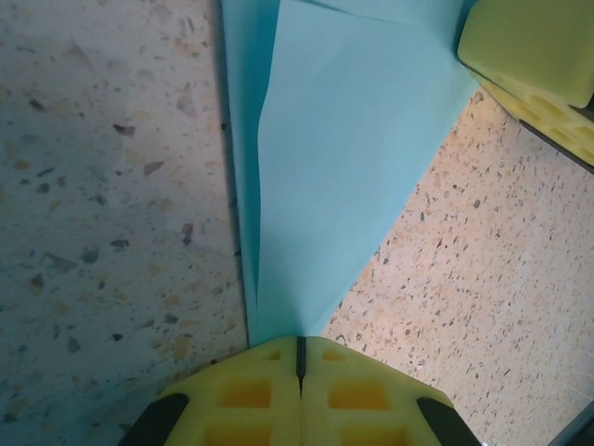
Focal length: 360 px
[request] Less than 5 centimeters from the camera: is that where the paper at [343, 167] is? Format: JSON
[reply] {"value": false}
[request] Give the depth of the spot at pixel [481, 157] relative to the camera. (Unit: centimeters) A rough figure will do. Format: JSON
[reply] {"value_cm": 12}
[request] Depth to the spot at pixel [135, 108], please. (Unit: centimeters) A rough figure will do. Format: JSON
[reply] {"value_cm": 6}
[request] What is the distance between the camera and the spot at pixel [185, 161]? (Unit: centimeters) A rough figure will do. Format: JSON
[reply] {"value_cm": 7}
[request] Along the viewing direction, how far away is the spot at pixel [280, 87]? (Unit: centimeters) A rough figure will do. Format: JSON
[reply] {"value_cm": 7}
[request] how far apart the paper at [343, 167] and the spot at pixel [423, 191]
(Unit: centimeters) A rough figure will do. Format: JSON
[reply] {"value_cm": 3}
